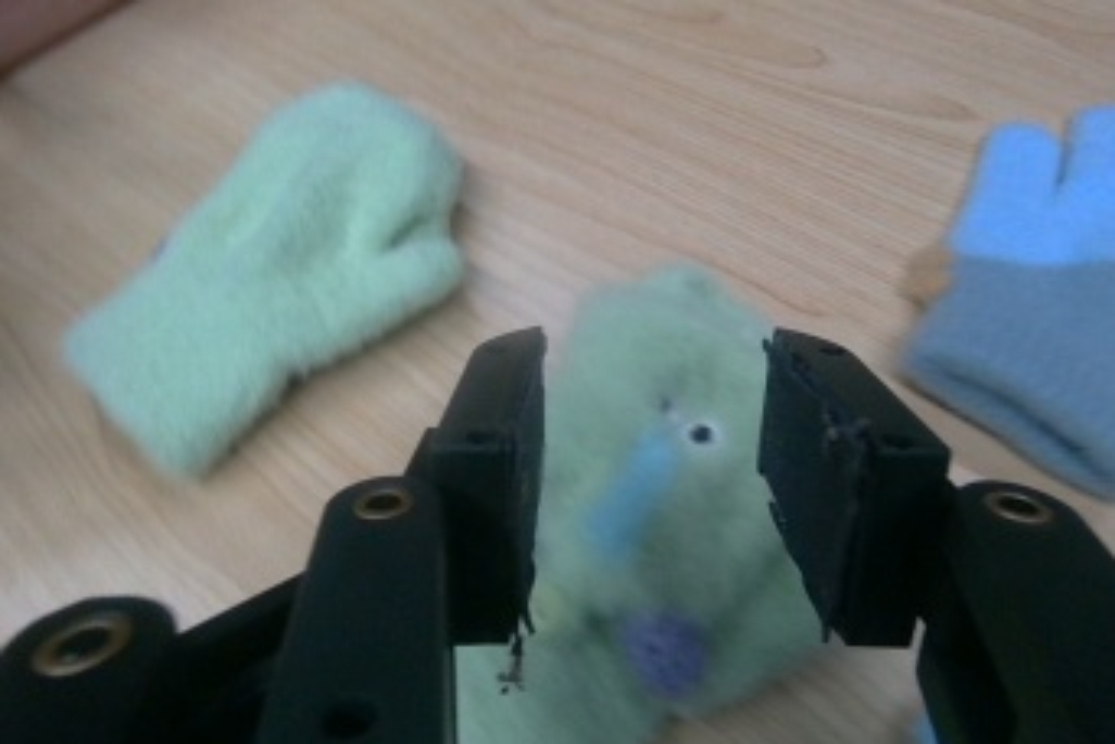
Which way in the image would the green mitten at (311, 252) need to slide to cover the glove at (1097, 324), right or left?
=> right
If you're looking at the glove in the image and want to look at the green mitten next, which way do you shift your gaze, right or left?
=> left
